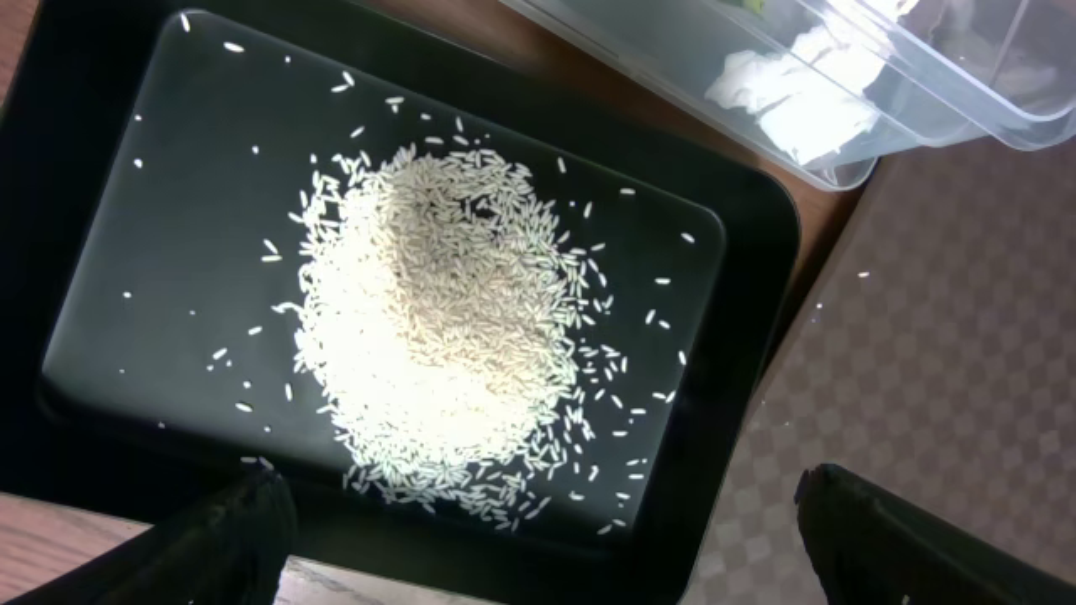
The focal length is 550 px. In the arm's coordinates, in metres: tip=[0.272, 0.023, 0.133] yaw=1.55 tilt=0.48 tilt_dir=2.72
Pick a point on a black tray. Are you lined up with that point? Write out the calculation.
Black tray: pixel (131, 476)
Spot straight below the gripper: (473, 377)
Gap right in the picture ≈ -0.126 m
Gap up in the picture ≈ -0.035 m
Picture right, in the arm's axes = (cos(yaw), sin(yaw)) = (cos(1.55), sin(1.55)) = (0.021, 1.000)
Picture up, in the arm's axes = (-sin(yaw), cos(yaw)) = (-1.000, 0.021)
Move = gap right * picture right + gap up * picture up = -0.126 * (0.021, 1.000) + (-0.035) * (-1.000, 0.021) = (0.032, -0.127) m
Target = tip + move = (0.272, 0.023) + (0.032, -0.127) = (0.304, -0.104) m
Length of the move = sqrt(0.032^2 + (-0.127)^2) = 0.131 m
Lined up (within 0.02 m)? 0.131 >= 0.02, so no
